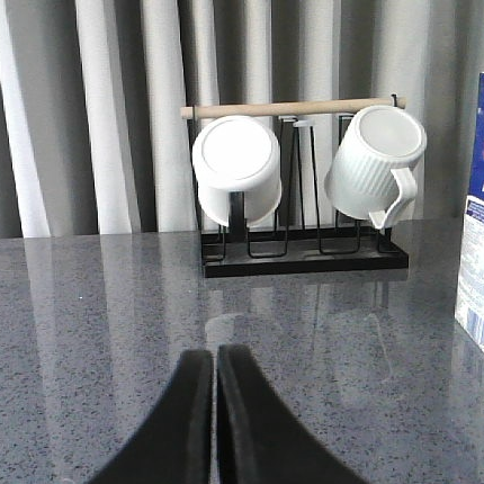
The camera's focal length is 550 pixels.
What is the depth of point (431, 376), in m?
0.385
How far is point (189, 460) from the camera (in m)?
0.074
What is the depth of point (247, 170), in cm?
53.0
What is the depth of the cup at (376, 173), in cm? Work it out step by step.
True size: about 11.6 cm
Endpoints: (357, 217), (403, 111)
Size in the image = sqrt((403 - 357)^2 + (217 - 111)^2) = 116 px
Depth = focal length * true size / size in the image = 550 * 11.6 / 116 = 55.0 cm
